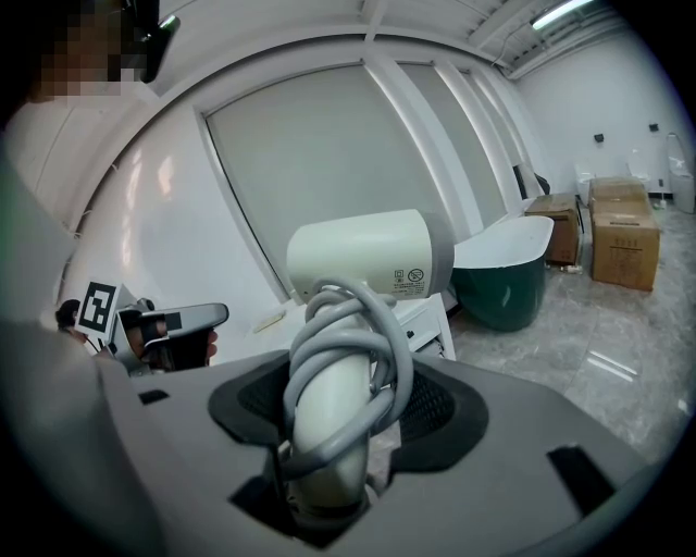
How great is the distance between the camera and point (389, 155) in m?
1.186

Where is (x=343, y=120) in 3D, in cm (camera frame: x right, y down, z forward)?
(-3.2, -125.9, 106.7)

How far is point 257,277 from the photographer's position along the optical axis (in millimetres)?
979

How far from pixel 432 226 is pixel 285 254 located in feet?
3.746

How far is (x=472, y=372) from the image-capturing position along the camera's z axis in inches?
2.37

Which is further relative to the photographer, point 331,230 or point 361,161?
point 361,161

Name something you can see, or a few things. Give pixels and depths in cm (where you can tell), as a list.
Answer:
- dark green bathtub [510,277]
- handle [348,369]: 8.2 cm
- barrel [371,255]: 11.4 cm

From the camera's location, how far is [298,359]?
0.278ft

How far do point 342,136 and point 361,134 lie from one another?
171 millimetres

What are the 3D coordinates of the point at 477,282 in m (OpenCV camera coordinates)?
(0.682, 0.049, 0.726)

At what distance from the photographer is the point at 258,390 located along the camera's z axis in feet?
0.206

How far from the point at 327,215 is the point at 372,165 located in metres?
0.556

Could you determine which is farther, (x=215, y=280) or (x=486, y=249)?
(x=486, y=249)

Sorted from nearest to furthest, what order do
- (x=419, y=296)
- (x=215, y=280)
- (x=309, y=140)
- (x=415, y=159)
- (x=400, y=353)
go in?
1. (x=400, y=353)
2. (x=419, y=296)
3. (x=215, y=280)
4. (x=309, y=140)
5. (x=415, y=159)

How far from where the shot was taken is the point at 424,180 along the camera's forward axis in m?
1.277

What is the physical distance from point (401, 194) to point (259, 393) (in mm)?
1469

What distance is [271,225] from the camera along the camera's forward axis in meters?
1.088

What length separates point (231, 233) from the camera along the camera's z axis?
0.903m
